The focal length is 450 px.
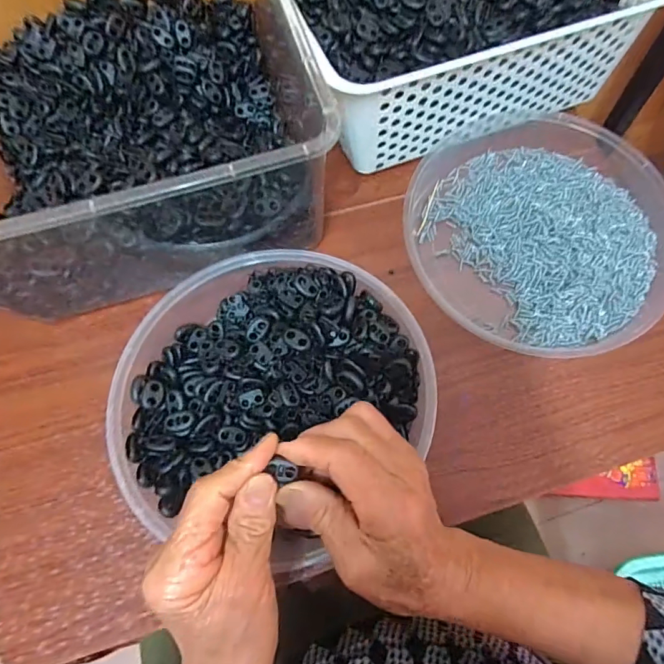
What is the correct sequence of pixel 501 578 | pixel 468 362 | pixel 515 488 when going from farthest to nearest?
pixel 468 362
pixel 515 488
pixel 501 578

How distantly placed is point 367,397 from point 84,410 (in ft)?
0.735

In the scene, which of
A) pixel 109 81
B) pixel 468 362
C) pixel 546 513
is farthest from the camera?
pixel 546 513

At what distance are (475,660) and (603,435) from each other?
0.195m

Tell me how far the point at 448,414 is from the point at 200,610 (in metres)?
0.214

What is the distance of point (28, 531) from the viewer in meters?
0.355

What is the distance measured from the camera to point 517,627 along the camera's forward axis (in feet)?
0.779

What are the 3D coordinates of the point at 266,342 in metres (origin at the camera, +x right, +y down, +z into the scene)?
(-0.044, 0.009, 0.341)

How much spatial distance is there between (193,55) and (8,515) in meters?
0.409

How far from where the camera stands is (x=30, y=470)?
36.8 centimetres

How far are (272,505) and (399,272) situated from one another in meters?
0.229

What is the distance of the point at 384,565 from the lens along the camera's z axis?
21.9 cm

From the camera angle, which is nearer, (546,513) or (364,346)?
(364,346)

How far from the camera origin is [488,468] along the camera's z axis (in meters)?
0.327

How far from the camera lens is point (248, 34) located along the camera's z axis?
0.456 m

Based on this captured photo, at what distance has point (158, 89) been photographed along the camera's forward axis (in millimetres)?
434

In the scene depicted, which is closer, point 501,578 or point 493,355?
point 501,578

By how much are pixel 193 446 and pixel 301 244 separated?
184mm

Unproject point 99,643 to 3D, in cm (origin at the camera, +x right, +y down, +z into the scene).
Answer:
(-15.3, 21.1, 32.6)

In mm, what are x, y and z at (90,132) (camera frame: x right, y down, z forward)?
(-209, -176, 439)

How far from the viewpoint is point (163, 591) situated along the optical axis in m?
0.215

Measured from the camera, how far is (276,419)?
0.339 m
